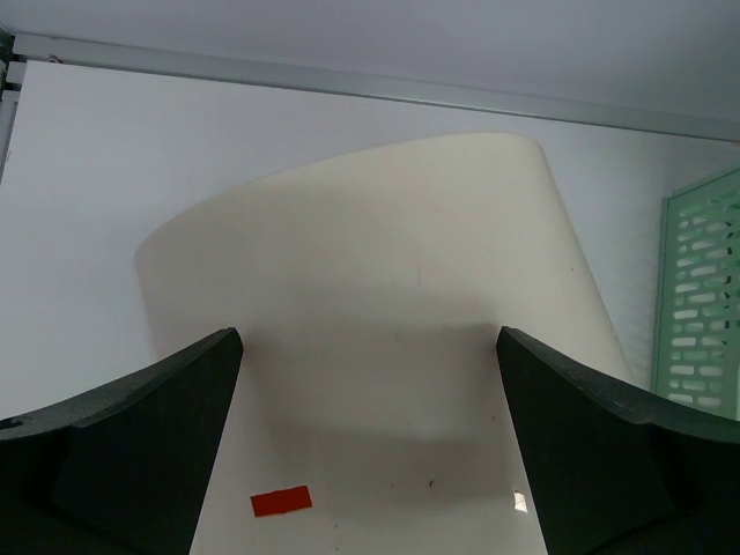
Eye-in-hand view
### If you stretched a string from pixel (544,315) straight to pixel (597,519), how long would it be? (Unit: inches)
3.1in

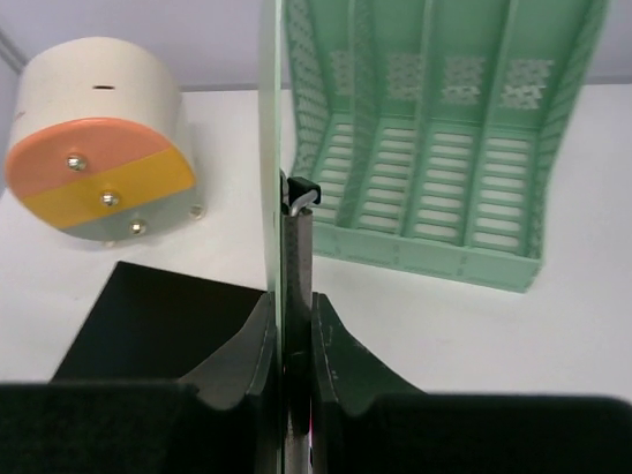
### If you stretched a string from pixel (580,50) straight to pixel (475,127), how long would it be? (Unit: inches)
8.1in

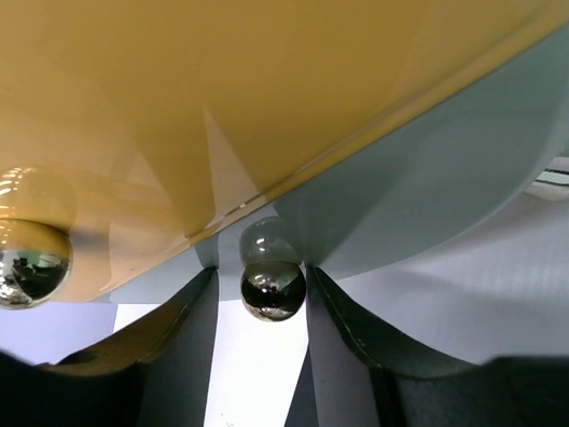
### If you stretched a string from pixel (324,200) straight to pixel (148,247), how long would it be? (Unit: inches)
2.1in

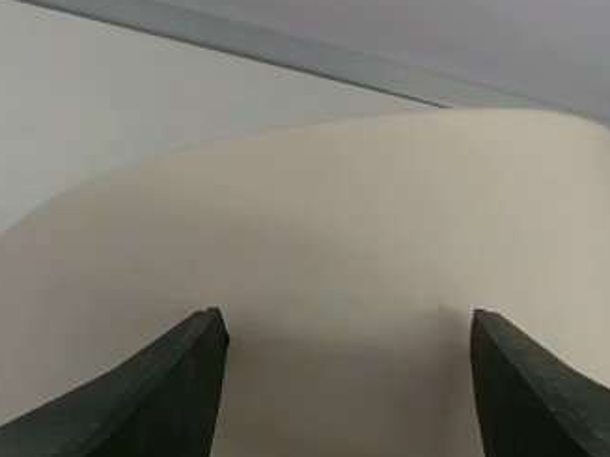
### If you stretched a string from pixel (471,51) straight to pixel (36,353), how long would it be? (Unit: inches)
13.6in

